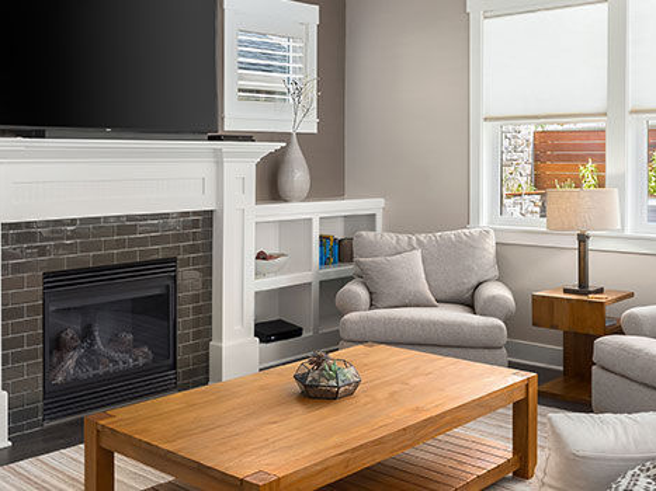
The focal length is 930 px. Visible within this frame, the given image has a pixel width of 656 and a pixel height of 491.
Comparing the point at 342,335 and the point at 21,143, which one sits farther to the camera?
the point at 342,335

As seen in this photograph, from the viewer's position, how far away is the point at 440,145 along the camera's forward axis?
606 cm

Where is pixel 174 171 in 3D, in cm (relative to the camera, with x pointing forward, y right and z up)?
(477, -79, 38)

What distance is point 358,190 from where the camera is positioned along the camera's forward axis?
6528mm

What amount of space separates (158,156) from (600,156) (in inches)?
102

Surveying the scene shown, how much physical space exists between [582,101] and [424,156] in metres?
1.12

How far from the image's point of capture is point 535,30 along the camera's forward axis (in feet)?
18.4

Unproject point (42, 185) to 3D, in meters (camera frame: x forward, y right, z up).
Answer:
(4.16, -1.29, 0.27)

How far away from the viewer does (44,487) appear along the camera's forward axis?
139 inches

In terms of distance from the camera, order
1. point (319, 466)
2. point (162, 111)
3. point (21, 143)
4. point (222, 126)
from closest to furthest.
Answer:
1. point (319, 466)
2. point (21, 143)
3. point (162, 111)
4. point (222, 126)

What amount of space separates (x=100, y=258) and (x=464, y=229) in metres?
2.36

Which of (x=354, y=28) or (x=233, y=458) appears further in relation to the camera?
(x=354, y=28)

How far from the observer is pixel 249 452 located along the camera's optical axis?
2694 mm

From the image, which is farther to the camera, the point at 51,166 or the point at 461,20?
the point at 461,20

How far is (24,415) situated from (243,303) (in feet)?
4.72

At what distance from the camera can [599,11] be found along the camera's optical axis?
5354mm

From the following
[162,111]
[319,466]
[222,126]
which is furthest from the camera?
[222,126]

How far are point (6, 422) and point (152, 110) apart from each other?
5.54ft

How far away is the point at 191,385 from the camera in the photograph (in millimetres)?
5063

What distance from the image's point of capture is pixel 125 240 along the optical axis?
4602 millimetres

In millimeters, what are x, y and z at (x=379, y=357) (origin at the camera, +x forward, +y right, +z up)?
(3943, 220, -474)

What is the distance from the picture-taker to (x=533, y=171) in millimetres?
5796

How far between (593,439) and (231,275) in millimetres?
3479
